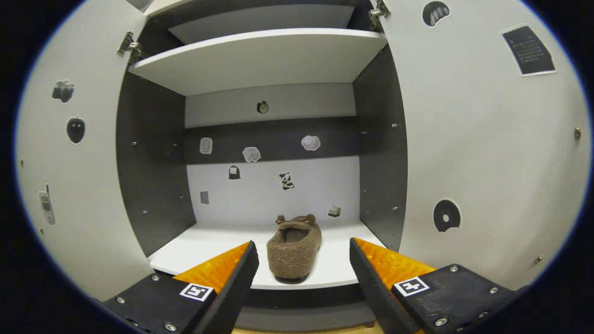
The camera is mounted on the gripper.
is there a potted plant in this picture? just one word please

no

What distance is there between the spot at pixel (225,114) and the lone shoe cabinet at pixel (268,58)?

234 mm.

Can you tell how far the spot at pixel (212,273) is from the camera?

98 mm.

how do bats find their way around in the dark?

most bats make high-pitched calls and listen for the echoes.

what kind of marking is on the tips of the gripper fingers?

black and white square markers

Looking at this photo, is the lone shoe cabinet at pixel (268,58) or the spot at pixel (219,40) farther from where the picture was taken?

The lone shoe cabinet at pixel (268,58).

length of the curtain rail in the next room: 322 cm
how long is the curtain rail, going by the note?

322 cm

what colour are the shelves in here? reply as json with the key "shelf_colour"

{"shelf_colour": "white"}

